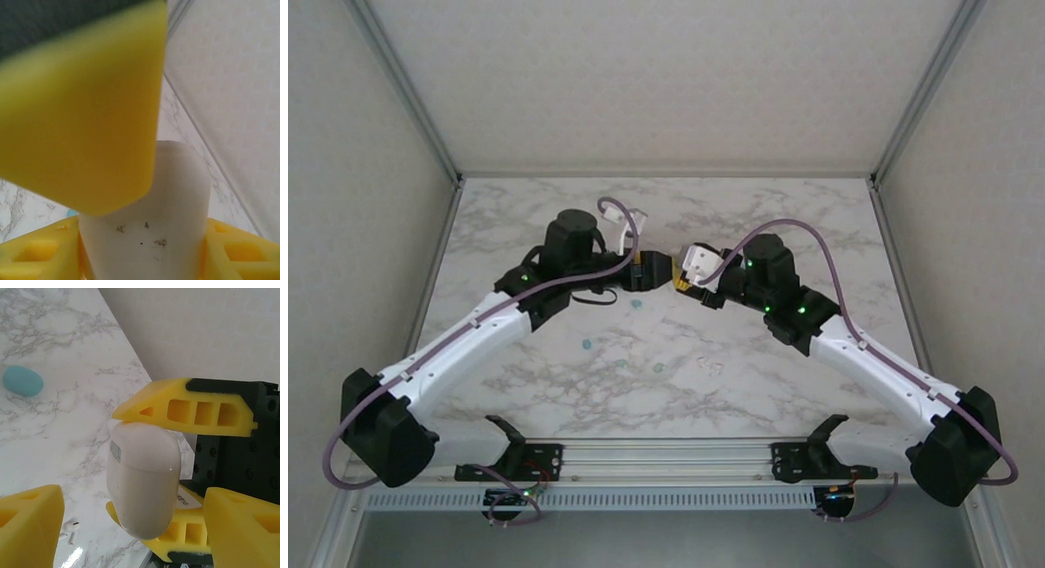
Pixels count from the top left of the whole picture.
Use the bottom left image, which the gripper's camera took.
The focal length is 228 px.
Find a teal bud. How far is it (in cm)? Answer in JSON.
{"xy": [22, 380], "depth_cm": 35.4}
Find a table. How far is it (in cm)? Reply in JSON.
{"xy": [34, 440], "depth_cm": 36.0}
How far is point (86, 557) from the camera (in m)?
0.349
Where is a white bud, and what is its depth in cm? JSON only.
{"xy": [72, 530], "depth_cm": 35.0}
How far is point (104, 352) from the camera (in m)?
0.565
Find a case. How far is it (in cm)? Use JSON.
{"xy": [141, 486], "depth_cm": 7.8}
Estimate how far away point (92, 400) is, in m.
0.480
